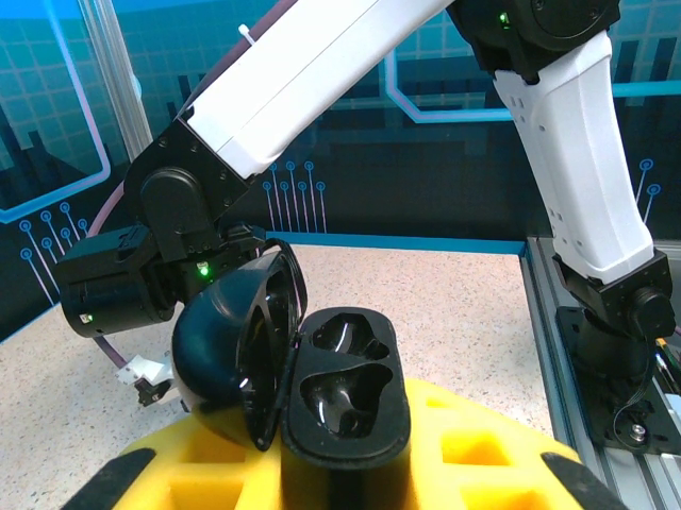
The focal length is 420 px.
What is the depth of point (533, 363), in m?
0.45
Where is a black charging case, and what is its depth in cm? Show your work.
Position in the image: (259, 367)
Edge pixels: (194, 300), (403, 447)
Size in the image = √((403 − 194)² + (447 − 300)²) = 256 px
Real size ≈ 4.3 cm
Depth = focal length × real size ÷ size in the image = 420 × 4.3 ÷ 256 = 7.1 cm
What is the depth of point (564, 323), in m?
0.49
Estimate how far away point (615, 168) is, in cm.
30.0
